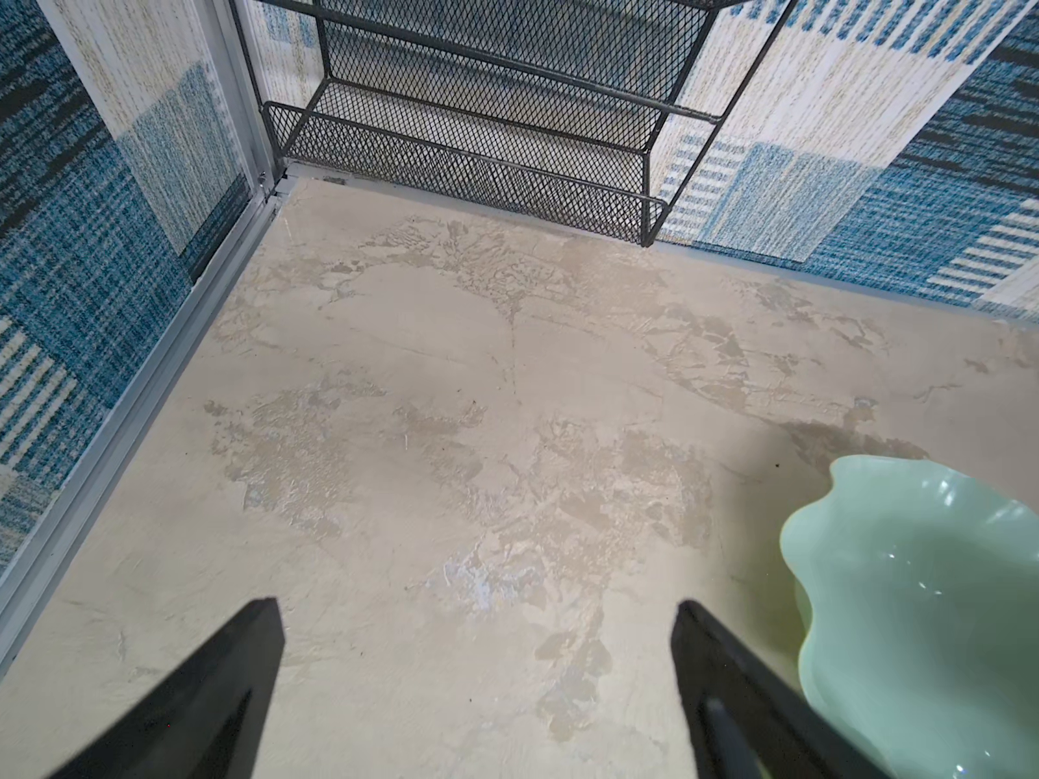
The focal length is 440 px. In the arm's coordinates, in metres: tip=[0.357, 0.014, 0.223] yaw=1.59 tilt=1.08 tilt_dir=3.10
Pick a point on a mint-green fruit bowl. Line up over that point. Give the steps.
Mint-green fruit bowl: at (962, 647)
Spot straight below the gripper: (433, 678)
Offset right in the picture ≈ 0.361 m
Offset up in the picture ≈ 0.015 m
Picture right, in the arm's axes = (cos(yaw), sin(yaw)) = (cos(1.59), sin(1.59)) = (-0.019, 1.000)
Picture up, in the arm's axes = (-sin(yaw), cos(yaw)) = (-1.000, -0.019)
Move = offset right × picture right + offset up × picture up = 0.361 × (-0.019, 1.000) + 0.015 × (-1.000, -0.019) = (-0.022, 0.361) m
Target = tip + move = (0.357, 0.014) + (-0.022, 0.361) = (0.335, 0.375) m
Length of the move = √((-0.022)² + 0.361²) = 0.362 m
Already lined up (within 0.02 m)? 0.362 ≥ 0.02, so no
